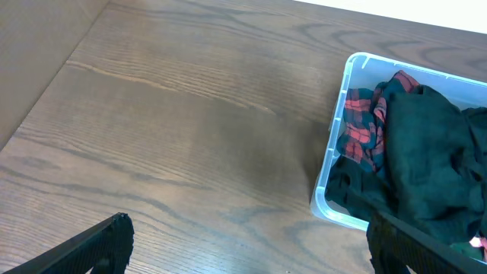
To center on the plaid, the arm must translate right.
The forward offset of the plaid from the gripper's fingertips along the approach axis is 23.9 cm.
